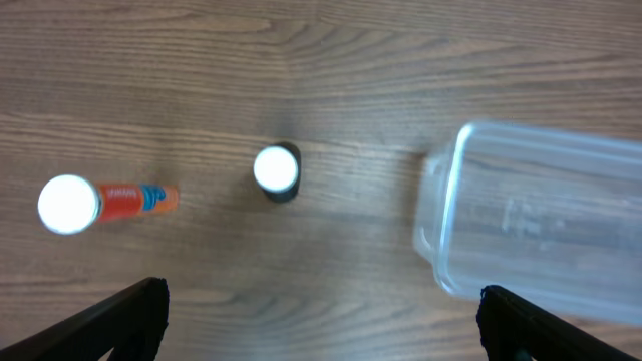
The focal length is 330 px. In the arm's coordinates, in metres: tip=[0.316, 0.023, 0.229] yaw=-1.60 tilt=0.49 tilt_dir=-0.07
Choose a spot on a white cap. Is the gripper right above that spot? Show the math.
White cap: at (70, 200)
Spot straight below the gripper: (315, 222)
Gap right in the image ~ -0.150 m
Gap up in the image ~ 0.025 m
Image right, in the arm's axes = (cos(yaw), sin(yaw)) = (cos(-1.60), sin(-1.60)) = (-0.029, -1.000)
Image up, in the arm's axes = (-sin(yaw), cos(yaw)) = (1.000, -0.029)
Move = gap right * image right + gap up * image up = -0.150 * (-0.029, -1.000) + 0.025 * (1.000, -0.029) = (0.029, 0.149) m
Goal = tip + move = (0.316, 0.023) + (0.029, 0.149) = (0.345, 0.172) m
Length of the move = sqrt(0.029**2 + 0.149**2) = 0.152 m
Lined up (within 0.02 m)? 0.152 >= 0.02, so no
